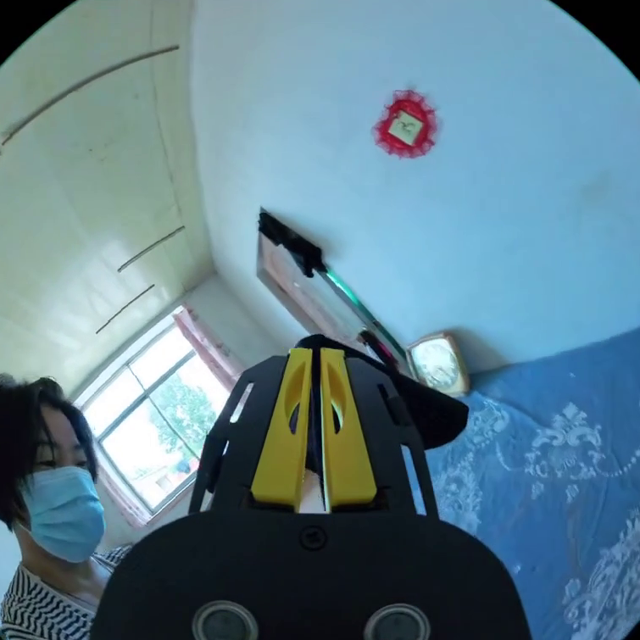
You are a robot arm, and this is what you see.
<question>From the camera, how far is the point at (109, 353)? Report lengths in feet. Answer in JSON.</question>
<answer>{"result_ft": 8.8}</answer>
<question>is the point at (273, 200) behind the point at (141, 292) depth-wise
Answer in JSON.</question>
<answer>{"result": false}</answer>
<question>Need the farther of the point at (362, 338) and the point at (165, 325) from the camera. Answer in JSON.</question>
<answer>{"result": "point at (165, 325)"}</answer>
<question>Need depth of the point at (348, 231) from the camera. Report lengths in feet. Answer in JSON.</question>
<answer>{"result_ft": 3.7}</answer>
